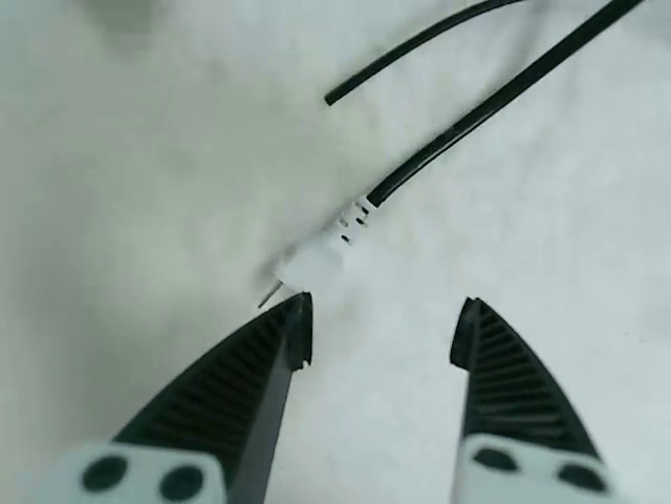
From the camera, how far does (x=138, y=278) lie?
0.178 meters

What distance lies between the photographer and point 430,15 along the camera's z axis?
0.143 m

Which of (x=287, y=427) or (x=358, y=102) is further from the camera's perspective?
(x=287, y=427)

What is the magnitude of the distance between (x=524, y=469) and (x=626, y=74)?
12.6cm

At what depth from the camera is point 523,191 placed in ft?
0.510

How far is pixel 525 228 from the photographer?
0.159 m

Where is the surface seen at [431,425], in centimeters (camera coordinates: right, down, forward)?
(3.9, 6.9, 18.4)

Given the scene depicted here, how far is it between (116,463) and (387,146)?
0.117m

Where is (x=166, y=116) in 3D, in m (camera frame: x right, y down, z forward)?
(-0.055, -0.043, 0.160)

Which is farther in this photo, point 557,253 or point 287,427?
point 287,427

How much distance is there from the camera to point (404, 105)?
151 mm

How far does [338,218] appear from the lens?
6.40 inches

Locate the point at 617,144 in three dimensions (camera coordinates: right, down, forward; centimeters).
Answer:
(9.0, -3.2, 14.9)

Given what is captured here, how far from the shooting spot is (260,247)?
0.169m

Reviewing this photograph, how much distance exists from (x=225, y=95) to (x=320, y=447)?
138 millimetres

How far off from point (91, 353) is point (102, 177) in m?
0.070

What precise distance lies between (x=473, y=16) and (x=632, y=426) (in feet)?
0.511

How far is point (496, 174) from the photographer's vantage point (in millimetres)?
155

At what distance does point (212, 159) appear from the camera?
0.162 meters

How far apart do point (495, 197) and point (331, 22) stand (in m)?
0.076

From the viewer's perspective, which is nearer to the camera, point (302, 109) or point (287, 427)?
point (302, 109)
